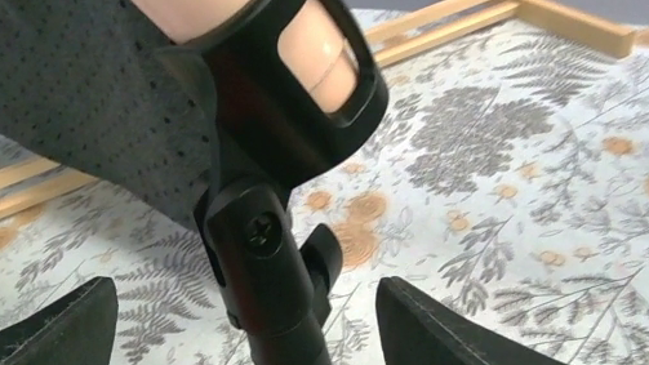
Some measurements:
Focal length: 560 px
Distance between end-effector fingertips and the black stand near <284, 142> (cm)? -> 4.4
